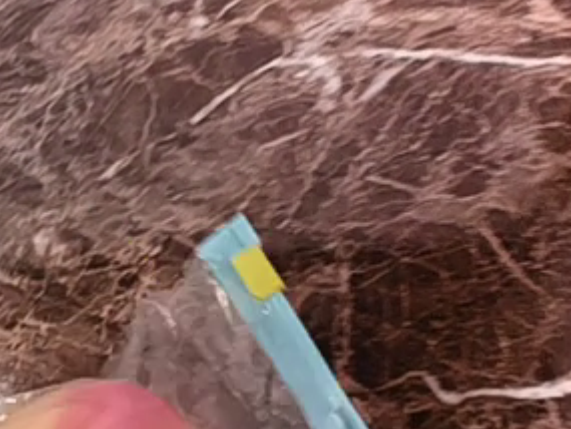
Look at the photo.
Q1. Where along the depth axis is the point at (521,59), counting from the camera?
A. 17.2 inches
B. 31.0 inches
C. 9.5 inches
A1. C

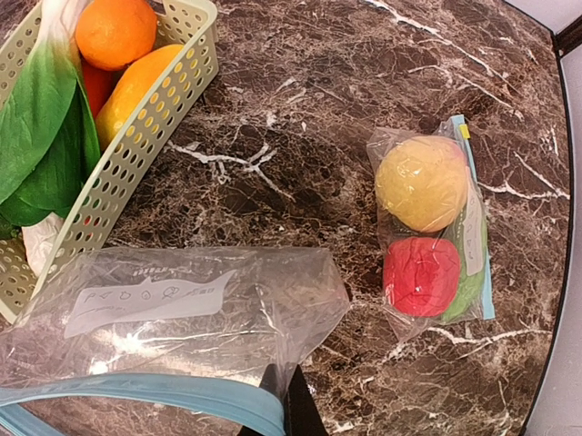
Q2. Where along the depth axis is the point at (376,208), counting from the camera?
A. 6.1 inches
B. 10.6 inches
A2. B

